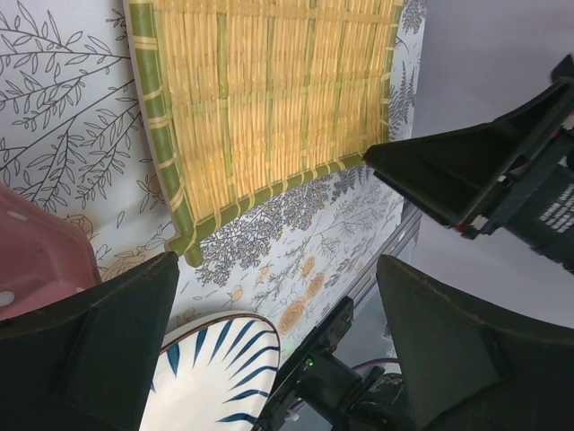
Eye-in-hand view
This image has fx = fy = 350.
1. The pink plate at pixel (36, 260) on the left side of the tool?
Yes
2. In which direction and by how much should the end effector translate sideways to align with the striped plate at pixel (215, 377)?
Left 4.9 cm
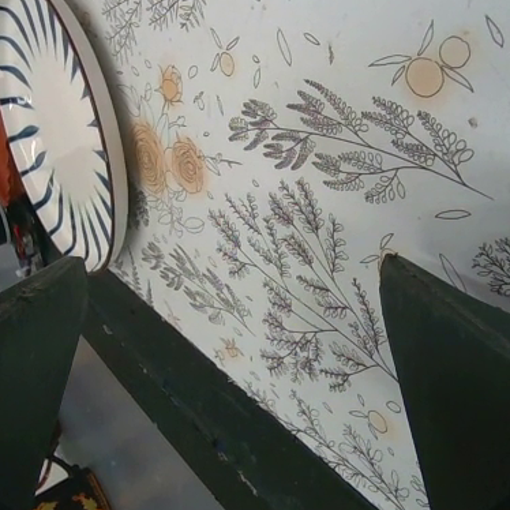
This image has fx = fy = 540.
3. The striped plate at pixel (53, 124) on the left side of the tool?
Yes
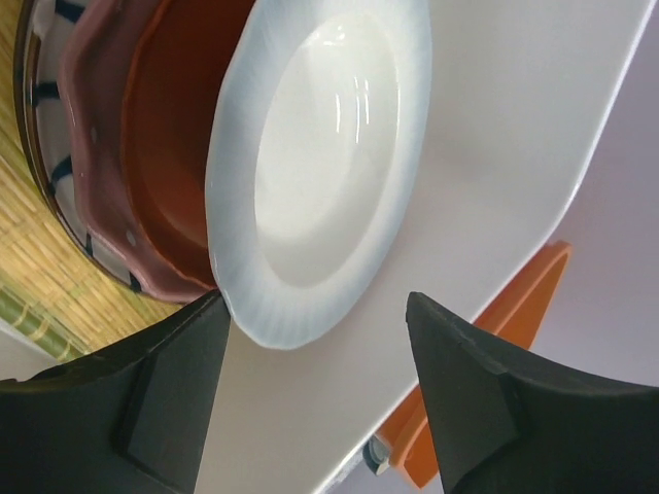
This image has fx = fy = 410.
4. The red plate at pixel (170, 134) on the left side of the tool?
Yes
